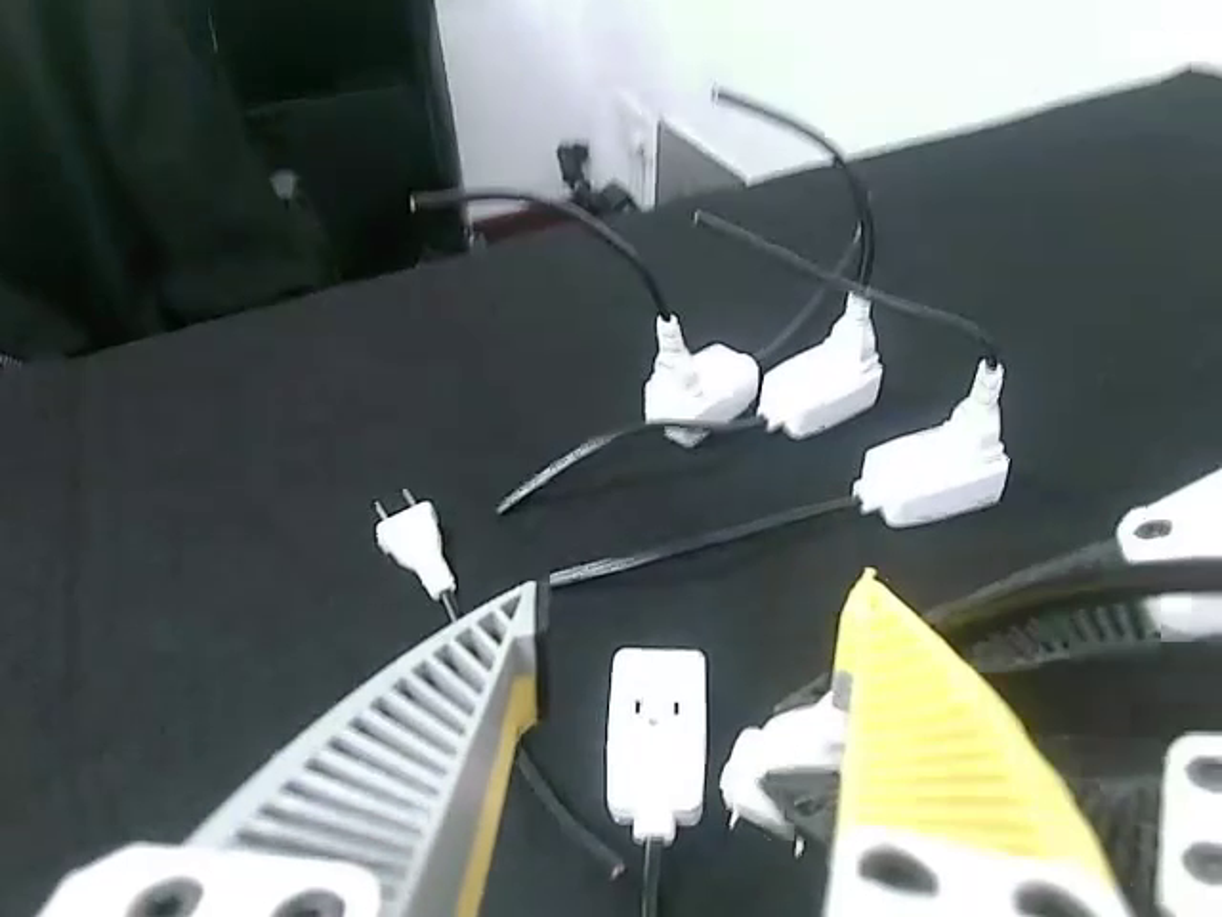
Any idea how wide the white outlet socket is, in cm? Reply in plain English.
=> 3.1 centimeters
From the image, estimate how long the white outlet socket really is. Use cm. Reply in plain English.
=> 5.6 centimeters end to end.
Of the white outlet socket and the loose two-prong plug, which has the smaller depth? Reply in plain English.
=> The white outlet socket is closer to the camera.
